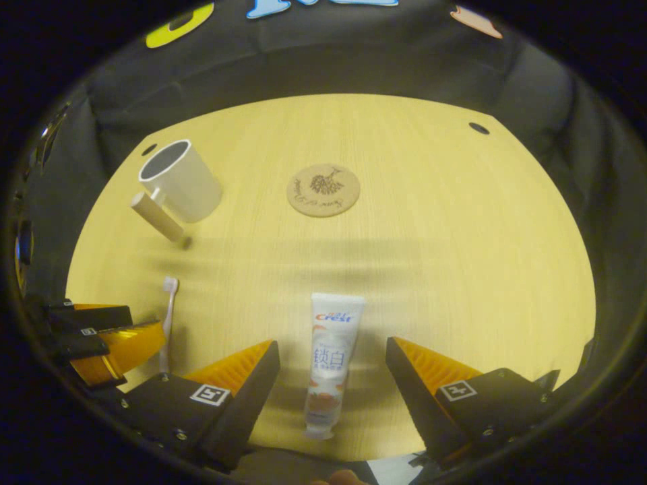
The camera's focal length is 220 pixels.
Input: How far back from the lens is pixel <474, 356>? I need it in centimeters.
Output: About 15.8 cm.
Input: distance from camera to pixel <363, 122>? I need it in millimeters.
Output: About 375 mm.
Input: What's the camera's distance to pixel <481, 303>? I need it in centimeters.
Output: About 18.6 cm.
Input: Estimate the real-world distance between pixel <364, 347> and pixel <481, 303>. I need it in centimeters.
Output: About 14.1 cm.
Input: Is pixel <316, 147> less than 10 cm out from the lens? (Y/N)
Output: N.
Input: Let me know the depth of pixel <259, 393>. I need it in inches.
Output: About 3.6 in.
